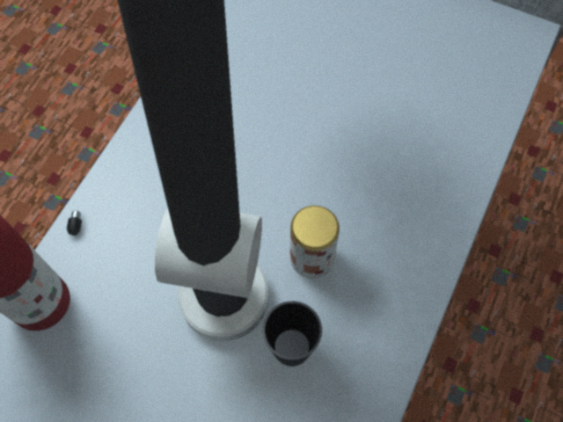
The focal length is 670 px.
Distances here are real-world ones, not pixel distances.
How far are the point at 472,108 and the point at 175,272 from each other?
608 millimetres

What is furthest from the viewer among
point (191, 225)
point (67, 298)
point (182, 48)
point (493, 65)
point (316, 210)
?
point (493, 65)

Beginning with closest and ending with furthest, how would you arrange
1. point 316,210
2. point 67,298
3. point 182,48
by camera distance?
1. point 182,48
2. point 316,210
3. point 67,298

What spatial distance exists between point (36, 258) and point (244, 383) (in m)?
0.33

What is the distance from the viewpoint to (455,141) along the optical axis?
108.4cm

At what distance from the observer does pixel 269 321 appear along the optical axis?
0.88 metres

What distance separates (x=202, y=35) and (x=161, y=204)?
1.954 ft

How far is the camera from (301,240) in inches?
34.80

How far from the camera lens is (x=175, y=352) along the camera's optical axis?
0.95m

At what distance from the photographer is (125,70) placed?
2161 millimetres

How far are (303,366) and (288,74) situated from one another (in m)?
0.49

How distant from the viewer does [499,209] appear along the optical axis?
1945mm

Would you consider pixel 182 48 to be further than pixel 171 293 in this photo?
No

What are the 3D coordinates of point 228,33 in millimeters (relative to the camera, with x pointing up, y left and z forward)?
(312, 94, 1178)

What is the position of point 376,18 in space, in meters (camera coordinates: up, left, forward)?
(0.341, -0.169, 1.189)

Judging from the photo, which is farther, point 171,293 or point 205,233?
point 171,293

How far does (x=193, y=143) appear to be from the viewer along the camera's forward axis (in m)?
0.56

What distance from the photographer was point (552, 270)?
6.126 ft

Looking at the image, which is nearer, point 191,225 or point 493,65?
point 191,225

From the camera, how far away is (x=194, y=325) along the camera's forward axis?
92.8 cm

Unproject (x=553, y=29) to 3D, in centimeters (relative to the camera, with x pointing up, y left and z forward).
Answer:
(31.9, -47.8, 117.6)

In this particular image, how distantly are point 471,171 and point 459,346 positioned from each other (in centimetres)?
85.3

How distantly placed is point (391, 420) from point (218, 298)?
11.46 inches
